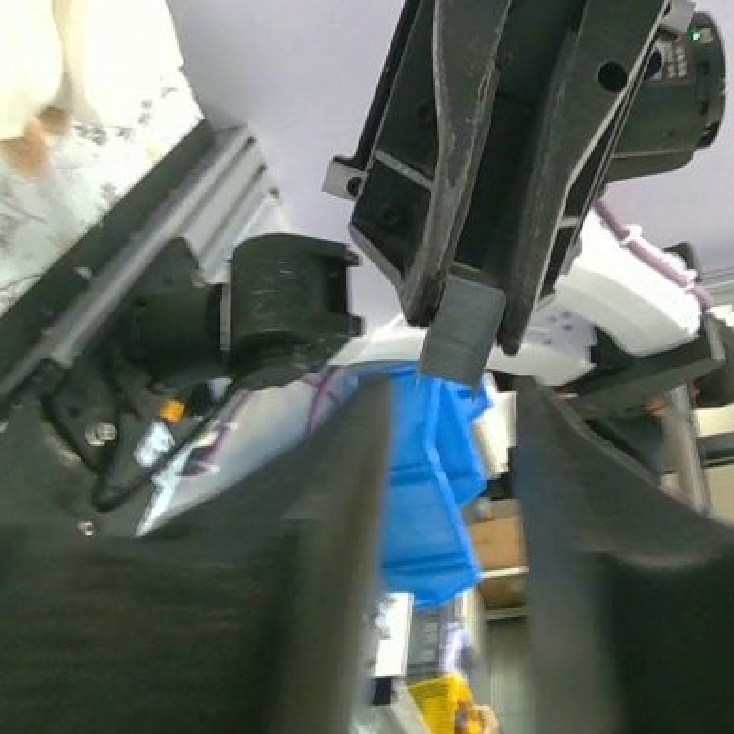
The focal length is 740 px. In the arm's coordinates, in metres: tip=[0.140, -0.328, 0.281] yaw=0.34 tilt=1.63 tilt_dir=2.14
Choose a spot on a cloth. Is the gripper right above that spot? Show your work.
Cloth: pixel (12, 0)
Spot straight below the gripper: (446, 383)
Offset right in the picture ≈ -0.061 m
Offset up in the picture ≈ 0.306 m
Picture right, in the arm's axes = (cos(yaw), sin(yaw)) = (cos(0.34), sin(0.34)) = (0.943, 0.333)
Picture up, in the arm's axes = (-sin(yaw), cos(yaw)) = (-0.333, 0.943)
Move = offset right * picture right + offset up * picture up = -0.061 * (0.943, 0.333) + 0.306 * (-0.333, 0.943) = (-0.159, 0.268) m
Goal = tip + move = (0.140, -0.328) + (-0.159, 0.268) = (-0.019, -0.060) m
Distance to move = sqrt((-0.159)^2 + 0.268^2) = 0.312 m
Lined up (within 0.02 m)? 0.312 >= 0.02, so no
